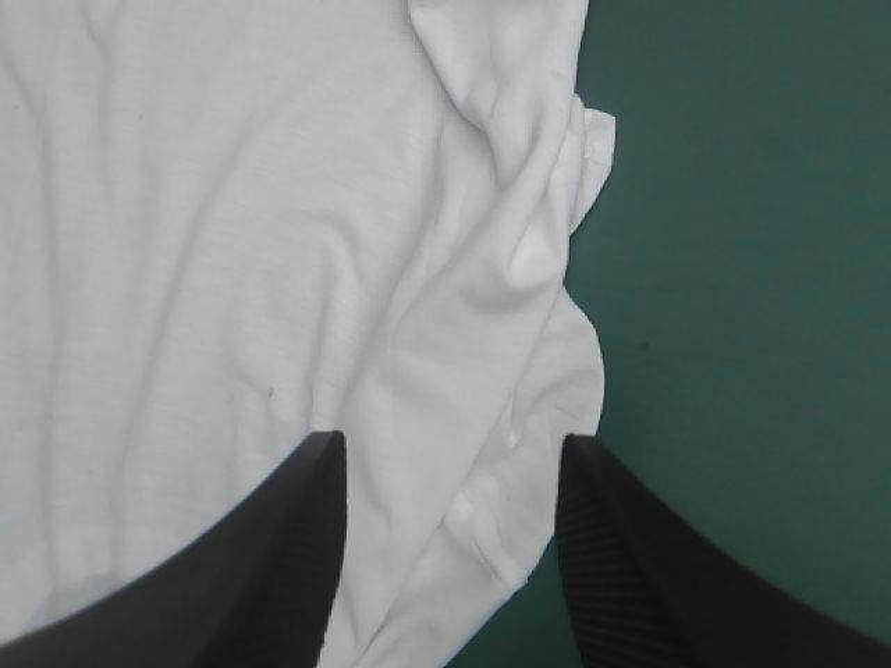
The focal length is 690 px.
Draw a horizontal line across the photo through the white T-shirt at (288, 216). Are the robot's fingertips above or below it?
Below.
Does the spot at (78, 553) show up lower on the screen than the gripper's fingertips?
Yes.
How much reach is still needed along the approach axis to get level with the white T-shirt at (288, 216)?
222 millimetres.
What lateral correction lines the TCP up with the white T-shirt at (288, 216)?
Left 77 millimetres.
